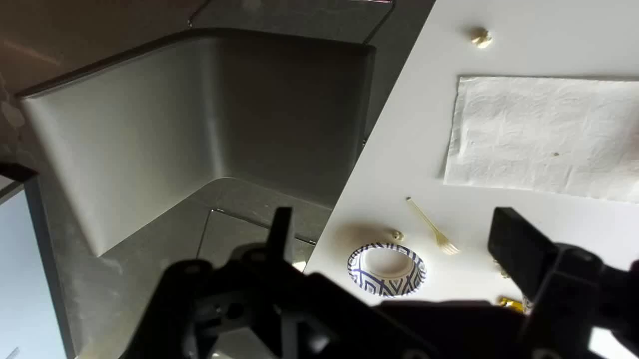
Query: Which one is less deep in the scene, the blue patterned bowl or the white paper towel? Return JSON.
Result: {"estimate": "white paper towel"}
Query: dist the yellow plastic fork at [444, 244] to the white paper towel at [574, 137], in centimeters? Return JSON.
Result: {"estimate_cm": 26.8}
